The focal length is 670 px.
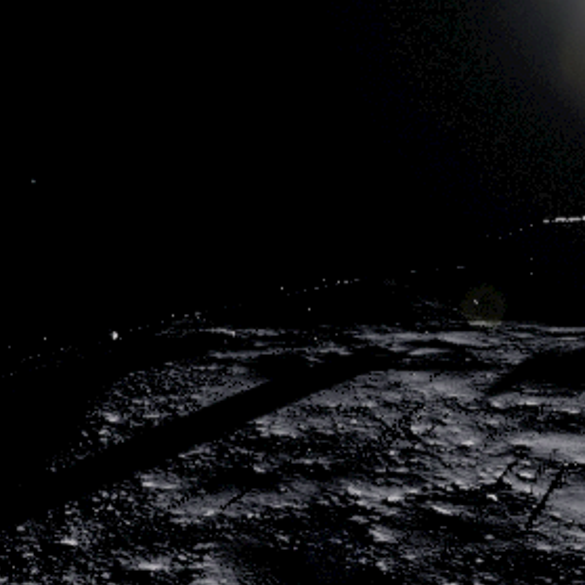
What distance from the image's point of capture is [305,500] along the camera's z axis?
12.3 ft

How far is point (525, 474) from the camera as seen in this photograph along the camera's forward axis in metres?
3.73

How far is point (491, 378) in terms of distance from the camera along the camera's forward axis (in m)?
6.02

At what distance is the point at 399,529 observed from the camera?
3250 millimetres

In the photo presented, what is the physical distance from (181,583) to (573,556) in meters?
1.79

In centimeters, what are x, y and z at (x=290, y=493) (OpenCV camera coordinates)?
(-1, 119, 387)

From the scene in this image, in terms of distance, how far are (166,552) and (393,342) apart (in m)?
5.11

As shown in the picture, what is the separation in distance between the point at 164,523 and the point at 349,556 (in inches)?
44.8

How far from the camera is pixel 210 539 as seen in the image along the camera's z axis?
11.2 feet

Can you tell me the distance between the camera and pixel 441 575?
8.95ft

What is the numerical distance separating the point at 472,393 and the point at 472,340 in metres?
2.34

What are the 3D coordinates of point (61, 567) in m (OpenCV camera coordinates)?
(-1.10, 1.35, 3.32)

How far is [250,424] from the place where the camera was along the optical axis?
5.28m

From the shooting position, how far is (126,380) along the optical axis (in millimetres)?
7169

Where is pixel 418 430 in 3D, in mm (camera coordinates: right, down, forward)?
(913, 1019, 4726)

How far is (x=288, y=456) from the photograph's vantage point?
4.50 m
